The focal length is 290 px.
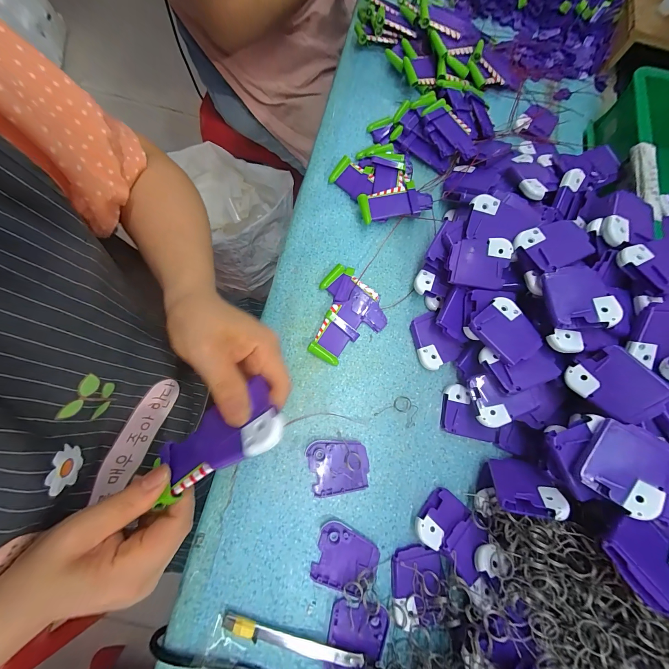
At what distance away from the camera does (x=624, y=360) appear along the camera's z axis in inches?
10.08

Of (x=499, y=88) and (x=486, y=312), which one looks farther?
(x=499, y=88)

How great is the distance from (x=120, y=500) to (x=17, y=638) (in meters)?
0.097

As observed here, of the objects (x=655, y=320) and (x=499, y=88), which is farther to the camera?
(x=499, y=88)

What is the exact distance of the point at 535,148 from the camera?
39.9 centimetres

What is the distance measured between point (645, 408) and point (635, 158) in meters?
0.286

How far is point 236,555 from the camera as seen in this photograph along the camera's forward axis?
11.10 inches

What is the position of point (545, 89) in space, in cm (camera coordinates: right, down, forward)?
(31.9, -37.0, 44.4)

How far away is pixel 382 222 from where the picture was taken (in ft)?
1.234

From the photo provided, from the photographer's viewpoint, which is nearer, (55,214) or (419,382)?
(55,214)

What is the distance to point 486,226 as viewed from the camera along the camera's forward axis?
1.012 ft

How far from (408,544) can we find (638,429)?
0.222 meters

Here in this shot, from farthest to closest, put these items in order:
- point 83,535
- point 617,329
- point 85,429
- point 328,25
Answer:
point 328,25
point 617,329
point 85,429
point 83,535

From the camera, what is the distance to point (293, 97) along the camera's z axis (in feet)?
1.956

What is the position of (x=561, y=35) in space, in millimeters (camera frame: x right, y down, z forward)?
(346, -456, 450)

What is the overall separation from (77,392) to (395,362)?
28.5 centimetres

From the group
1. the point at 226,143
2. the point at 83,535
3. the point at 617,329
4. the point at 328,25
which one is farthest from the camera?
the point at 226,143

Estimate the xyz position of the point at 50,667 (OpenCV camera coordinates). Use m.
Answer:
(-0.840, 0.988, 0.872)

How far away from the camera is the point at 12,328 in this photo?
0.582 feet

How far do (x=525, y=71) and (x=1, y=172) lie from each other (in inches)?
24.90

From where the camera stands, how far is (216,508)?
0.291 m

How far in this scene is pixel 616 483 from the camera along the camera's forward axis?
0.745 feet

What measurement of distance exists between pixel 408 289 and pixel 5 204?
343mm
